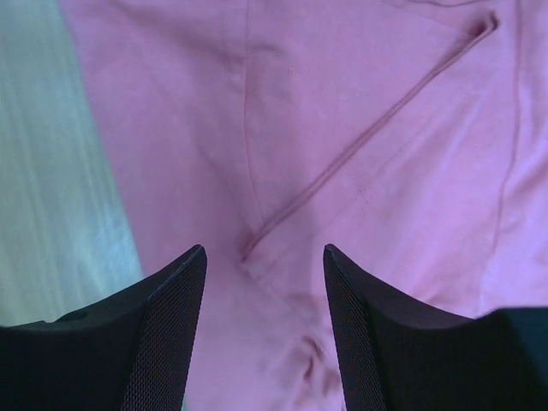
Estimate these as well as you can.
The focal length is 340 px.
fingertips to the pink fabric located at column 275, row 130 under 12cm?
(a) Yes (b) No
a
